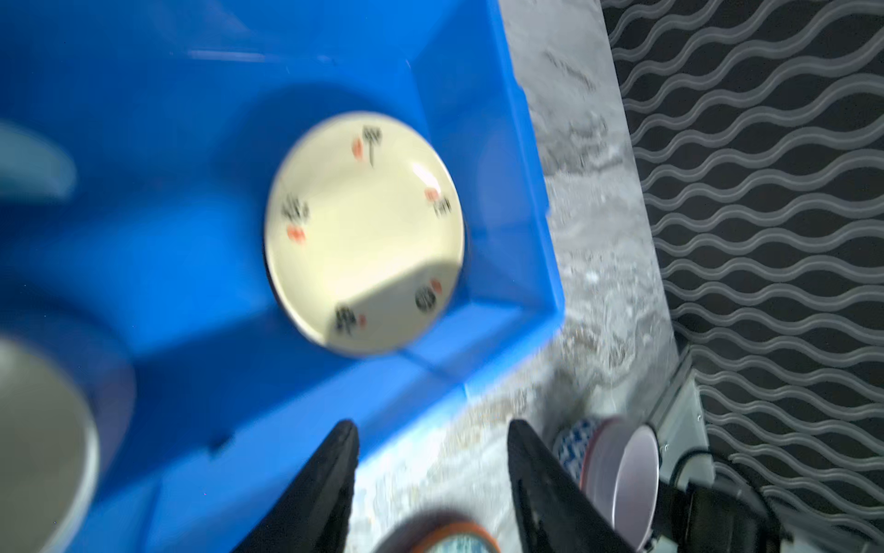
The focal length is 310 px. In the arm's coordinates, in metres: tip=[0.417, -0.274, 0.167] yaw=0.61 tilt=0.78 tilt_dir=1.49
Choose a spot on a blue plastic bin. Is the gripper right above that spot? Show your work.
Blue plastic bin: pixel (176, 93)
Spot straight below the gripper: (318, 357)
Error right in the image ≈ -0.087 m
Error up in the image ≈ 0.153 m
Image right, in the arm's axes = (cos(yaw), sin(yaw)) = (cos(0.61), sin(0.61)) = (0.820, 0.573)
Image up, in the arm's axes = (-sin(yaw), cos(yaw)) = (-0.573, 0.820)
Move = error right * image right + error up * image up = -0.087 * (0.820, 0.573) + 0.153 * (-0.573, 0.820) = (-0.159, 0.076) m
Target = tip + move = (0.417, -0.274) + (-0.159, 0.076) = (0.258, -0.198) m
Distance to move = sqrt((-0.159)^2 + 0.076^2) = 0.176 m
Lined up (within 0.02 m)? 0.176 >= 0.02, so no
